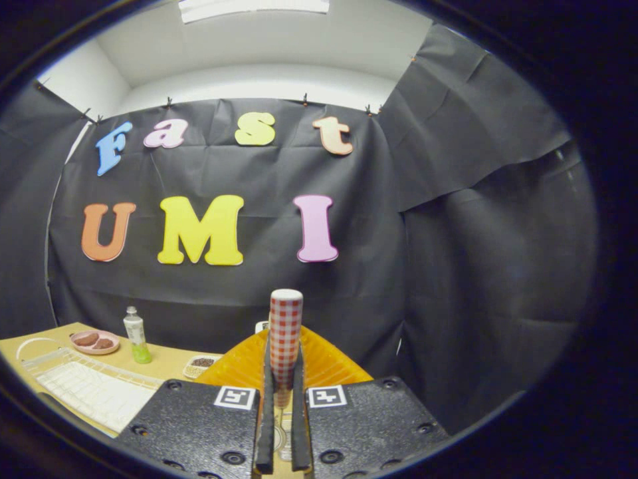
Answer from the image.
How far from the camera would you say the tan table at (165, 362) is? (Unit: mm)
407
Can you estimate how far the small white basket at (201, 364) is from the tan table at (165, 362)? (Unit: mm)
123
Find the distance between the small white basket at (201, 364) and the camera. (Unit: mm)
449
Between point (366, 171) and point (109, 238), which is nearer the lens?
point (109, 238)
Which is more close to camera, point (205, 239) or point (297, 197)?
point (205, 239)
